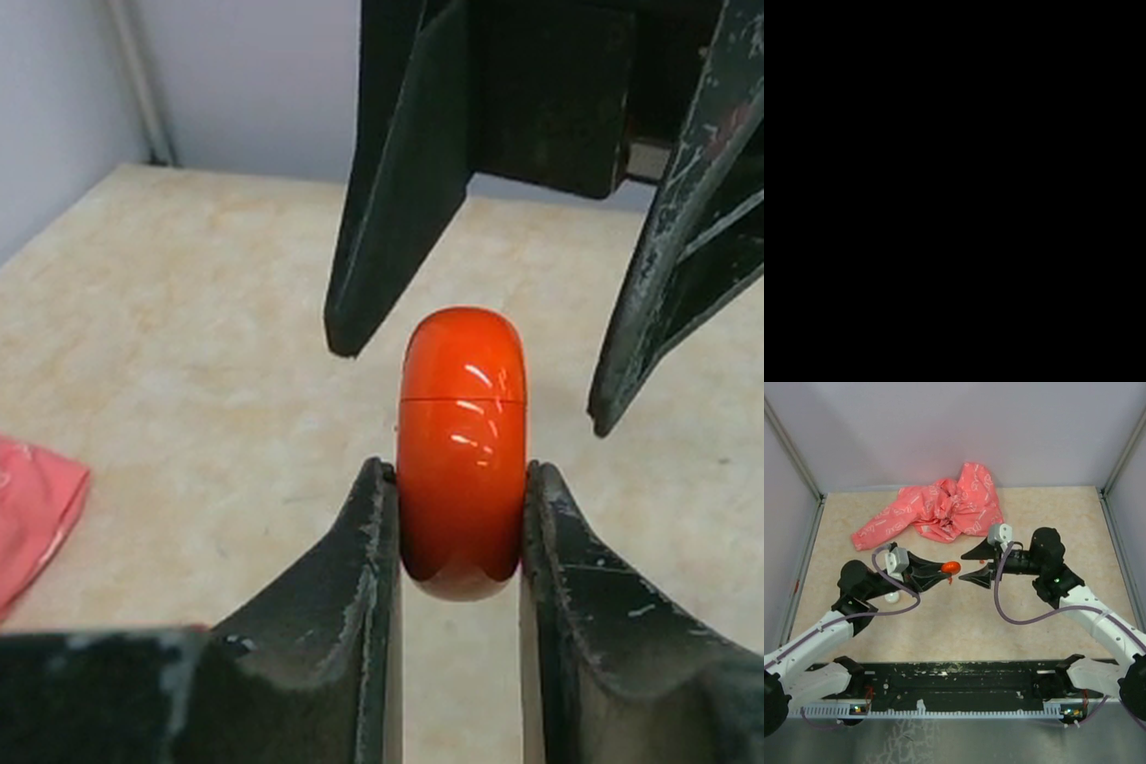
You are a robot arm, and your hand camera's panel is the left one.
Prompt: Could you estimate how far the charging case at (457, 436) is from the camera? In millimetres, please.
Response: It's about 123 millimetres away.

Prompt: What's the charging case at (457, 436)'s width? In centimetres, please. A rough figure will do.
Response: It measures about 2 centimetres.

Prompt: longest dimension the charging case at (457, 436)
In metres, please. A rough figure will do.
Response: My estimate is 0.04 metres.

